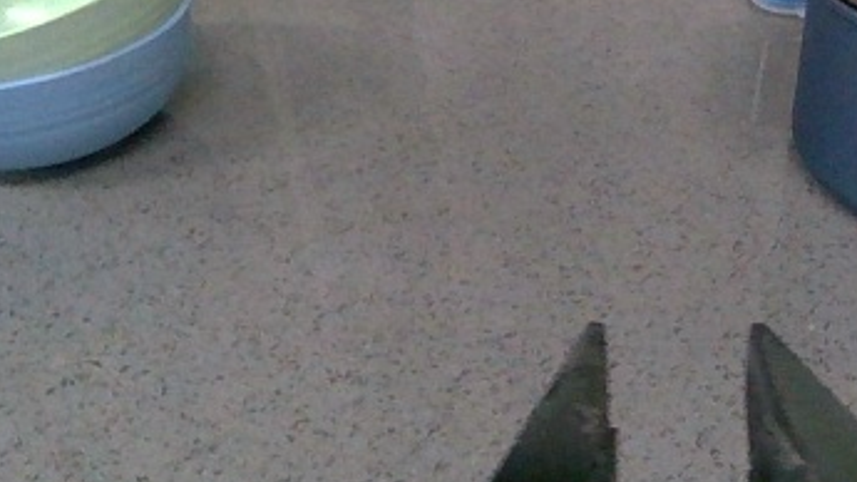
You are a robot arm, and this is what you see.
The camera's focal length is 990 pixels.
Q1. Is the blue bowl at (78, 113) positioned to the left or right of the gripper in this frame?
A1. left

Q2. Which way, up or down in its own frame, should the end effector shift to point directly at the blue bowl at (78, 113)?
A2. down

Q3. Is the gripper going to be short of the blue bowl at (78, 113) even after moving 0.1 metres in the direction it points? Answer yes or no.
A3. yes

